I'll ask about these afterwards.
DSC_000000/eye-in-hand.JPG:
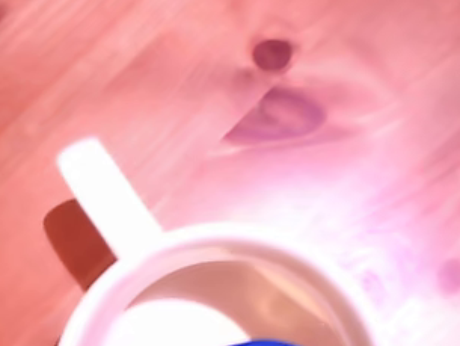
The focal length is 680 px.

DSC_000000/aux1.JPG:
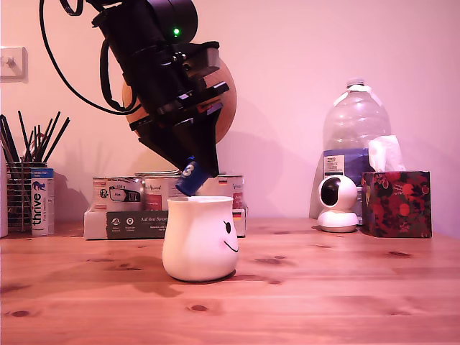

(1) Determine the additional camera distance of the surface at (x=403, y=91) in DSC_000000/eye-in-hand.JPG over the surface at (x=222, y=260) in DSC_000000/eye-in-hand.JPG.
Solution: 0.107 m
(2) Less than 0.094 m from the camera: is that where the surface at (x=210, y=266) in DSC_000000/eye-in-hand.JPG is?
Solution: No
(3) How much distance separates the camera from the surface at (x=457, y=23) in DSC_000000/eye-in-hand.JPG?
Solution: 0.282 m
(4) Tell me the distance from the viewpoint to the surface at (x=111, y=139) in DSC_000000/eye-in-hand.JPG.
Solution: 0.263 m
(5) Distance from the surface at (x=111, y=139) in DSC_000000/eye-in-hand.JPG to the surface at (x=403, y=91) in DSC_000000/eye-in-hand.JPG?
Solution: 0.116 m
